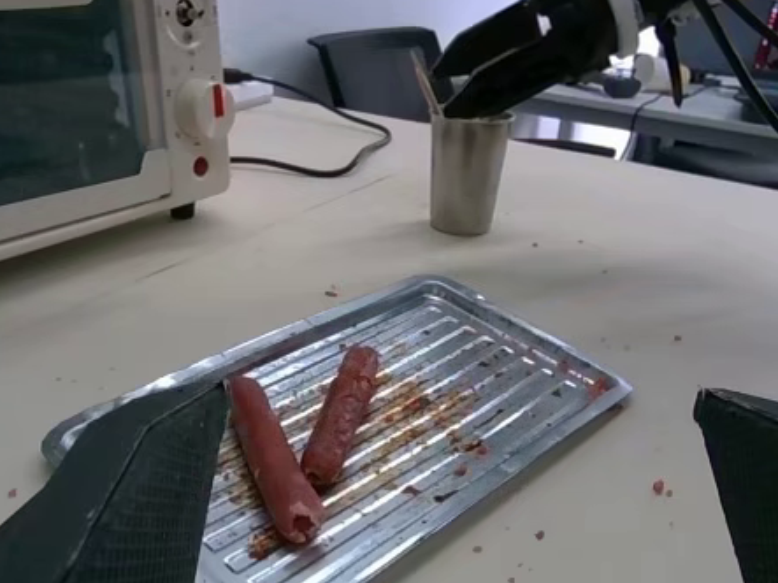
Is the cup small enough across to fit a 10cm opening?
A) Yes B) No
A
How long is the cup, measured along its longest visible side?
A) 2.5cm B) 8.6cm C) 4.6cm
B
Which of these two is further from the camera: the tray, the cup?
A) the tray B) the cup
B
